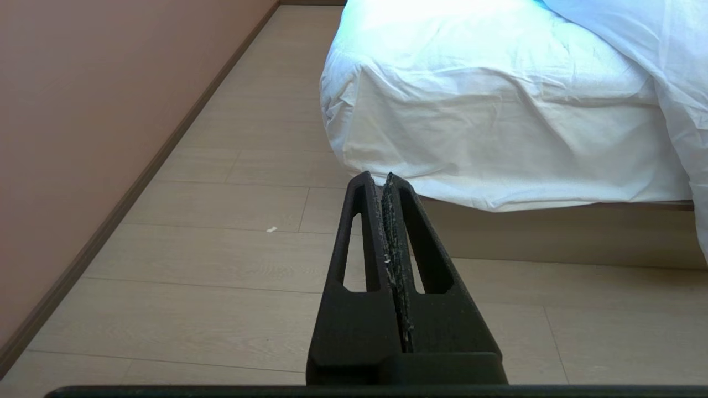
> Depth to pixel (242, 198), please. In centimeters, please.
114.2 centimeters
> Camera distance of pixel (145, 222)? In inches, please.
42.5 inches
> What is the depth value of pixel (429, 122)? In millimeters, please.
624 millimeters
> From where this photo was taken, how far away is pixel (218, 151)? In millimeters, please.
1322 millimeters
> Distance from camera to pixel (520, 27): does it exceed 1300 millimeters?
no
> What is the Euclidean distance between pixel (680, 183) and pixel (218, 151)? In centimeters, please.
129.9 centimeters
